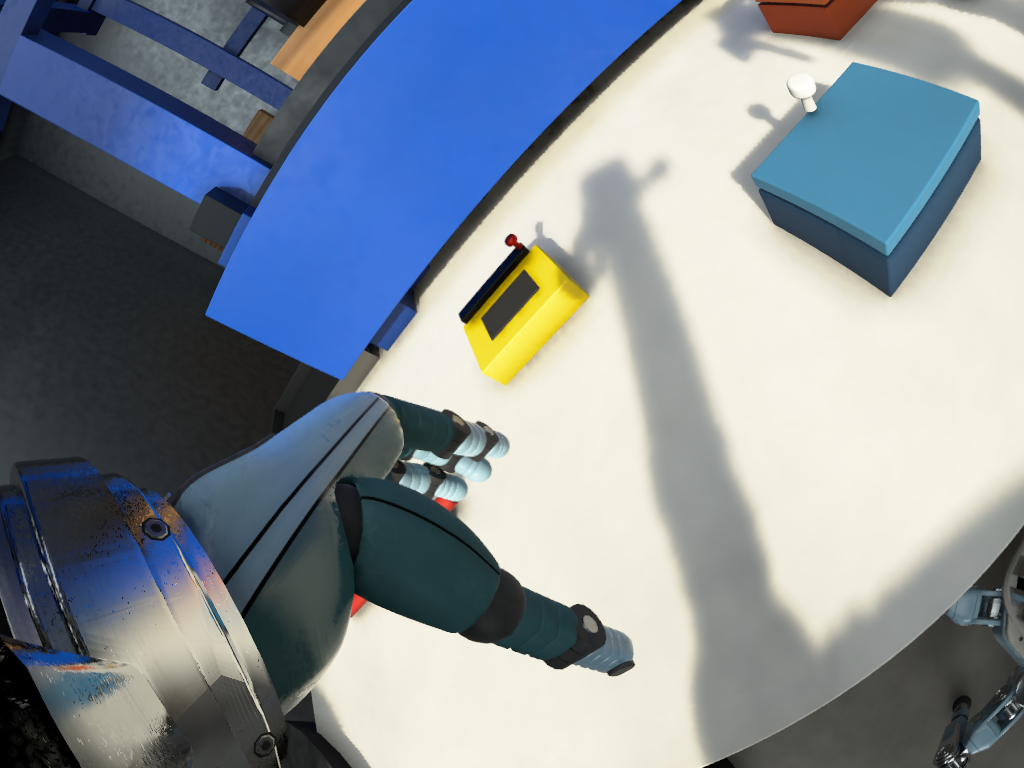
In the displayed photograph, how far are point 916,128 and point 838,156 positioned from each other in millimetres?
74

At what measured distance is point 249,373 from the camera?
8.374 ft

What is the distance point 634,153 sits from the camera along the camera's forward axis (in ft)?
1.622

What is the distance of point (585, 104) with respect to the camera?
65.3 cm

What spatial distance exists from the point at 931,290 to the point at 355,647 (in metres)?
0.747

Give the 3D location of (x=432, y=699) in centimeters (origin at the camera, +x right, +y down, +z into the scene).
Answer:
(-8.6, 34.0, 37.2)

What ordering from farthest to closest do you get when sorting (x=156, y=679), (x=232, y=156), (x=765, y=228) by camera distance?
(x=232, y=156)
(x=765, y=228)
(x=156, y=679)

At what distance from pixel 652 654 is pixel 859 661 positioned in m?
0.145

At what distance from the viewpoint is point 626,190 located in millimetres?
477

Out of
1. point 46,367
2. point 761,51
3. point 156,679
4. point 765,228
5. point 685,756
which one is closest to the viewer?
point 156,679

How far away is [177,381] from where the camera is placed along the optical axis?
201.4 cm

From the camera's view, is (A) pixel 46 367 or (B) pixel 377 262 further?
(A) pixel 46 367

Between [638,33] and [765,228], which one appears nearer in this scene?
[765,228]

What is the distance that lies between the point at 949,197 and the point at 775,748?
111.1 cm

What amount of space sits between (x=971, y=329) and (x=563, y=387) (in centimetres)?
36.5

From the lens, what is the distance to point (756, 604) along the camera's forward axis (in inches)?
8.65

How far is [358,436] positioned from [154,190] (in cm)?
406.8

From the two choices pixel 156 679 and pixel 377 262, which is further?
pixel 377 262

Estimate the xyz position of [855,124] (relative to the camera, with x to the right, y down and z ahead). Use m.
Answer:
(0.261, -0.197, 0.210)

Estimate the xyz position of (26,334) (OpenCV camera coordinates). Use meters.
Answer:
(-2.621, -0.267, 1.231)

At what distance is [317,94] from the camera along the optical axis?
0.566 m

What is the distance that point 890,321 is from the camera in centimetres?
21.5

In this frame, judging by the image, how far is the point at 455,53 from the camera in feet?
1.525
